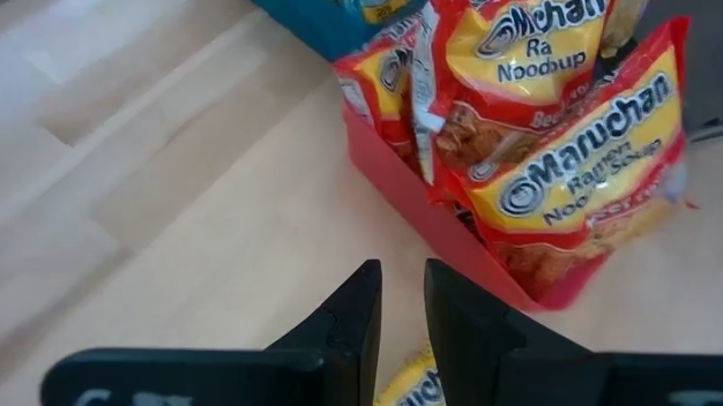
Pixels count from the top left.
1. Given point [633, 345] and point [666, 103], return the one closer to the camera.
Of the two, point [633, 345] and point [666, 103], the one nearest the camera is point [666, 103].
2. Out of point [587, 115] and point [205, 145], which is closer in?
Of the two, point [587, 115] and point [205, 145], the one nearest the camera is point [587, 115].
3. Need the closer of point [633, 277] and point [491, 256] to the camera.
Of point [633, 277] and point [491, 256], the camera is closer to point [491, 256].
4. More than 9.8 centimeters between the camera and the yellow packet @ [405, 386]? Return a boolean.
True
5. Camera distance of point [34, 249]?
The camera depth at point [34, 249] is 23.8 centimeters.
